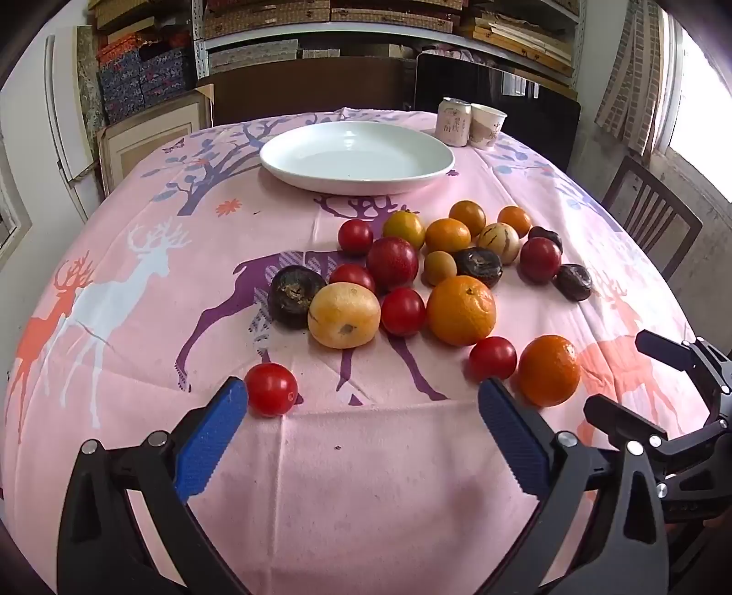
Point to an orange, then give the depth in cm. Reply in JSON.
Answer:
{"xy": [549, 370], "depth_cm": 13.1}

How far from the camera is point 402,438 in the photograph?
141mm

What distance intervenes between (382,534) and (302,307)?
0.470ft

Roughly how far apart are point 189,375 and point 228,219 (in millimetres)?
175

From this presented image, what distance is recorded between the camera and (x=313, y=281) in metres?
0.188

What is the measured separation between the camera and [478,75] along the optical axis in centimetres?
176.1

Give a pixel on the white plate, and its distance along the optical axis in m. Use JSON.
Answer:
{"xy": [357, 158], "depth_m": 0.362}

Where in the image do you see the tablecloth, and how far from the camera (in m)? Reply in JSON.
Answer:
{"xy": [137, 375], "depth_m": 0.150}

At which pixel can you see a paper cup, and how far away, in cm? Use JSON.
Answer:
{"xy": [488, 126], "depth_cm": 40.9}

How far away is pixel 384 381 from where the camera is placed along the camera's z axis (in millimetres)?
165

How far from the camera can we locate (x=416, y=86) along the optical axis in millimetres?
936

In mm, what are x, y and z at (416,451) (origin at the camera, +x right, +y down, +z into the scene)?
(30, 82, 136)

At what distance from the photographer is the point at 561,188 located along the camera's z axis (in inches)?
13.89

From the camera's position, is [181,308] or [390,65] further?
[390,65]

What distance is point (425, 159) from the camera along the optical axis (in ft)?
1.178

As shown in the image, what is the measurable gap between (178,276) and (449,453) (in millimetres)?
251

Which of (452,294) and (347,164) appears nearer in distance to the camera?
(452,294)

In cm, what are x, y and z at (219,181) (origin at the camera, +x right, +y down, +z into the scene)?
(-19.4, -16.4, 32.5)

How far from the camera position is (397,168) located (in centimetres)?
34.3

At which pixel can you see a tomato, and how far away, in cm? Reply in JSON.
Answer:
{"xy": [271, 389], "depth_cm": 13.4}

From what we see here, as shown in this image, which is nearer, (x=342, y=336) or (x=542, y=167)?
(x=342, y=336)

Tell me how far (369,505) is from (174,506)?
0.348ft

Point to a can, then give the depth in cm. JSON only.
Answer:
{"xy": [454, 121], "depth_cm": 41.1}
